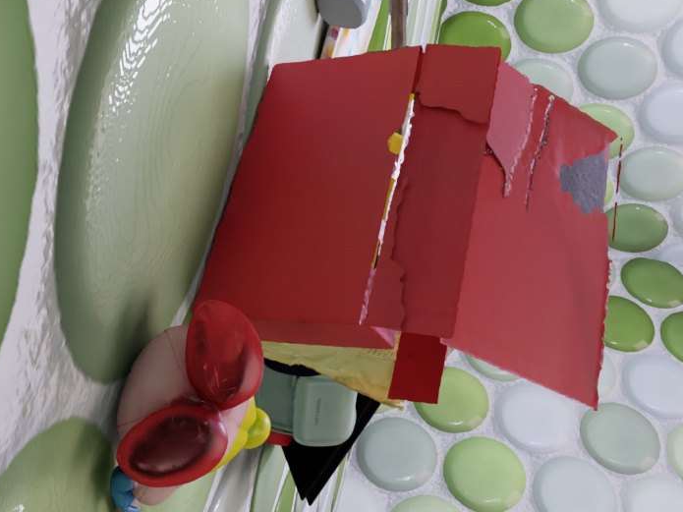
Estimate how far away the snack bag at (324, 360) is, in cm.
75.0
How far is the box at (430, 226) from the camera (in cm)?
60.1
